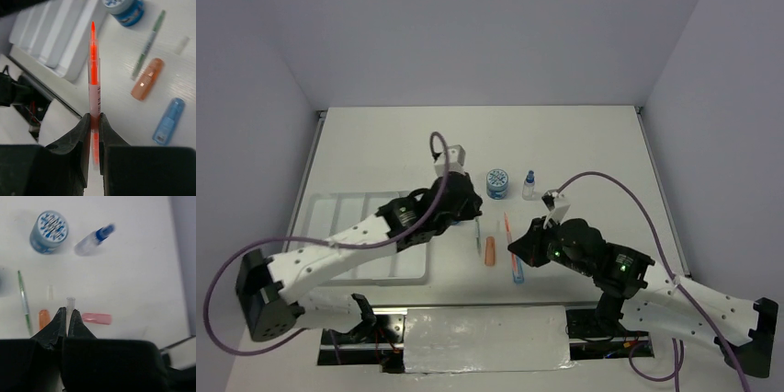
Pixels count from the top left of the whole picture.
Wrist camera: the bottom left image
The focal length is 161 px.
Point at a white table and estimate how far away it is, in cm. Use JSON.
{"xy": [142, 290], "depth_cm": 49.2}
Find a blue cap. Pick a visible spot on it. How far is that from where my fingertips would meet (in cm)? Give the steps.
Where the fingertips would meet: at (69, 313), depth ≈ 14.9 cm
Blue cap: at (102, 234), depth ≈ 30.8 cm
Forward = object depth − fingertip depth = 30.8 − 14.9 = 15.9 cm
Right of the fingertips ≈ 5.6 cm
Down from the fingertips ≈ -13.5 cm
Distance = √(forward² + right² + down²) = √(15.9² + 5.6² + (-13.5)²) = 21.6 cm
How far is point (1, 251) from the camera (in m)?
0.323
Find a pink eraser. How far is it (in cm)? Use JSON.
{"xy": [96, 318], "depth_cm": 40.1}
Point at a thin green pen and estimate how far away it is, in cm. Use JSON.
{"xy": [24, 300], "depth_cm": 33.5}
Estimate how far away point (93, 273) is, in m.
0.417
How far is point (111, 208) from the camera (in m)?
0.464
